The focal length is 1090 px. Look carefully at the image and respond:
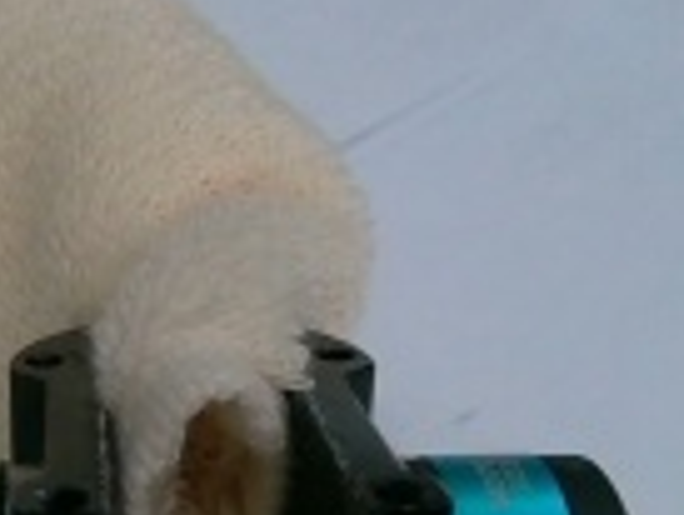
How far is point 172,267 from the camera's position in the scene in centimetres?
12.1

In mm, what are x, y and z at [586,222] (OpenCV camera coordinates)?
(46, -6, 234)

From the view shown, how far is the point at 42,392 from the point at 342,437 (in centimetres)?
2.6

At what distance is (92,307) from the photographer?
13.1 centimetres

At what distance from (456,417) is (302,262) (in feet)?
0.275

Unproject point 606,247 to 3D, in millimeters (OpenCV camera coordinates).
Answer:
(49, -1, 232)

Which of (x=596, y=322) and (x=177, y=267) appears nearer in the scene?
(x=177, y=267)

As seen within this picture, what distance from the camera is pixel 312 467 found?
0.088 meters

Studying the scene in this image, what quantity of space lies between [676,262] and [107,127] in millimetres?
130

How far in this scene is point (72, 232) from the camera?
13.9cm

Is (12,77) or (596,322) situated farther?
(596,322)

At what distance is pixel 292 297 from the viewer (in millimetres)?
119

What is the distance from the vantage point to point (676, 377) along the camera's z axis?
219 mm

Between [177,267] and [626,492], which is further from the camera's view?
[626,492]

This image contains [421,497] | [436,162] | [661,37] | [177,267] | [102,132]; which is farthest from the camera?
[661,37]

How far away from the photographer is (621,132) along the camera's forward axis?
0.817 ft

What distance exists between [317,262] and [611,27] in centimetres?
15.5

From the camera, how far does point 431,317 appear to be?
0.214 meters

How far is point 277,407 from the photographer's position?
0.096 metres

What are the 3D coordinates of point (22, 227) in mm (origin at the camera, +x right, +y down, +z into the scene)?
(-44, -5, 148)

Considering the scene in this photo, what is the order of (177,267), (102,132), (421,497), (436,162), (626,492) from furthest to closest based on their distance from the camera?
1. (436,162)
2. (626,492)
3. (102,132)
4. (177,267)
5. (421,497)

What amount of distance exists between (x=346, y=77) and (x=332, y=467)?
0.166 m
